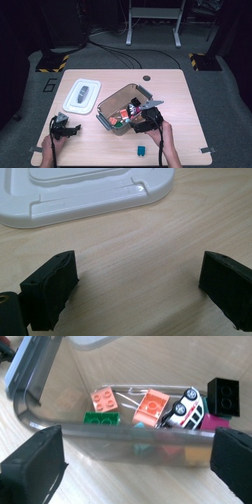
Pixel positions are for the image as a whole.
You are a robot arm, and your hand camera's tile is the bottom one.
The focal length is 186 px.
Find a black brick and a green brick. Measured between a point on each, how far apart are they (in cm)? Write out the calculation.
Black brick: pixel (223, 397), depth ≈ 22.6 cm
Green brick: pixel (100, 418), depth ≈ 25.9 cm
Gap across the image ≈ 15.6 cm
Depth gap = 25.9 - 22.6 = 3.3 cm
Total distance = sqrt(gap across the image^2 + depth gap^2) = sqrt(15.6^2 + 3.3^2) = 15.9 cm
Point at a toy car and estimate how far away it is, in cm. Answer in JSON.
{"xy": [186, 411], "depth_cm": 22.3}
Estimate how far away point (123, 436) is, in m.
0.123
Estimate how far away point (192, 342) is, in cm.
24.6
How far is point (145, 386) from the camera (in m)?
0.301
